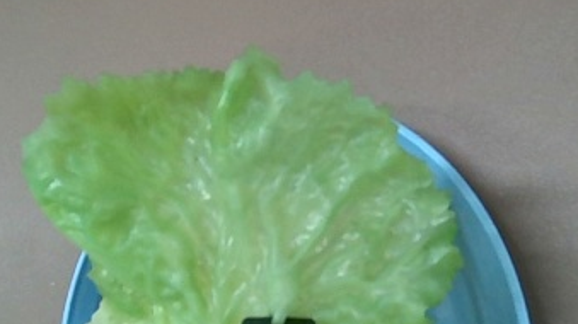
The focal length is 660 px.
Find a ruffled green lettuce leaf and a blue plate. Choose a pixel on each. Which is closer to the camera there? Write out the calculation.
Ruffled green lettuce leaf: at (244, 212), depth: about 15.3 cm
Blue plate: at (491, 306), depth: about 20.9 cm
Compare the depths: 15.3 < 20.9
Answer: ruffled green lettuce leaf
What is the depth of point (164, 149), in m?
0.161
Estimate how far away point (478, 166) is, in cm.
24.3
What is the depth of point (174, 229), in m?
0.157
